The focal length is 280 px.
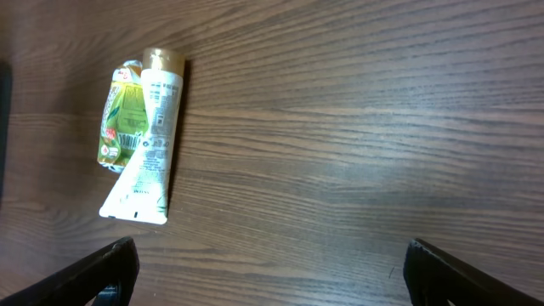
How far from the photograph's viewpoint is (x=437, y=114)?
0.757 feet

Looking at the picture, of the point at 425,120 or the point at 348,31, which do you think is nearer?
the point at 425,120

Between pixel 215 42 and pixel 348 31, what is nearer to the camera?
pixel 348 31

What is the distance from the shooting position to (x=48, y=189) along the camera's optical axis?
47.7 centimetres

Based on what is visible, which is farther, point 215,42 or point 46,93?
point 46,93

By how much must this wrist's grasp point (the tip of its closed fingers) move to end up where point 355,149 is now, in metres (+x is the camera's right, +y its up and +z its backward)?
(0.081, 0.037, -0.164)

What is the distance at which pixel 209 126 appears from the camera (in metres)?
0.33

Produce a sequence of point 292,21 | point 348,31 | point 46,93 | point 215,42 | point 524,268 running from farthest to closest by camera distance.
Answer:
point 46,93, point 215,42, point 292,21, point 348,31, point 524,268

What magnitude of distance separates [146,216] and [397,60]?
0.33 meters

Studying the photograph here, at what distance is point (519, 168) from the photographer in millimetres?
207

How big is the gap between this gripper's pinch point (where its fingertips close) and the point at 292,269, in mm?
208

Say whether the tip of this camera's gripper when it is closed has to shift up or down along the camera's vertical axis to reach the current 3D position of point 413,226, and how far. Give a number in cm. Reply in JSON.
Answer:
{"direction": "down", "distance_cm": 3.0}

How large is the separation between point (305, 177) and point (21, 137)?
0.56 metres

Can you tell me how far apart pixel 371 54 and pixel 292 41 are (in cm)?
8.2

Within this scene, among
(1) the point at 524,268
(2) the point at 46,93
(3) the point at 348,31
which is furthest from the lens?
(2) the point at 46,93

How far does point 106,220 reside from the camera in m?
0.41

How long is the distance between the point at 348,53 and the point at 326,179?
0.406 feet

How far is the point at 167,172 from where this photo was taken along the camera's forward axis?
338 millimetres

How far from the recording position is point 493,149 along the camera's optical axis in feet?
0.70

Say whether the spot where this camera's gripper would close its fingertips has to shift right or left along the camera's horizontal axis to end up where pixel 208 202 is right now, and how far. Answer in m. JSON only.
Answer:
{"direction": "left", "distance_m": 0.072}

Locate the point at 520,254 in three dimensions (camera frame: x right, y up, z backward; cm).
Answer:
(18.9, -7.8, -20.6)

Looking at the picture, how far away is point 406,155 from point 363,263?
0.11 m

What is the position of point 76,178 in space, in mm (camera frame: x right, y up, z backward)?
(-313, -44, -443)

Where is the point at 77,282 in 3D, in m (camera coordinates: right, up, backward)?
(-0.047, -0.032, -0.067)

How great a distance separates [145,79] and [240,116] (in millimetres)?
116

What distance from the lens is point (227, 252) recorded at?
316 mm

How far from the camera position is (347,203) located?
261 millimetres
